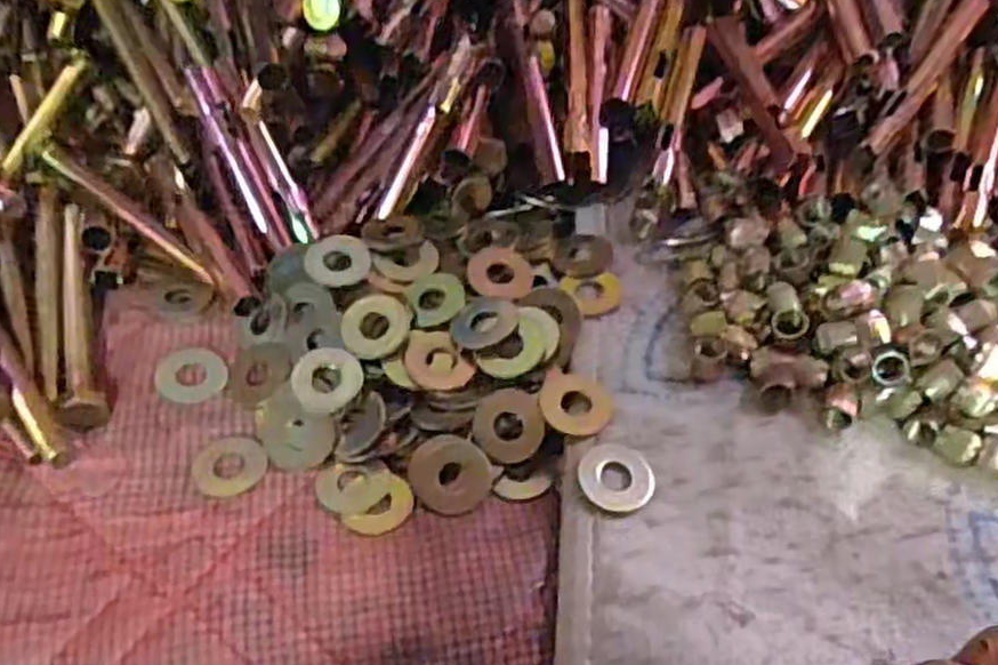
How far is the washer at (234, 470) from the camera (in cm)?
28.3
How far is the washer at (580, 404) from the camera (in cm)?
28.6
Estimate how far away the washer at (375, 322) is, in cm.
29.9
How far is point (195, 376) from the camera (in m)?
0.30
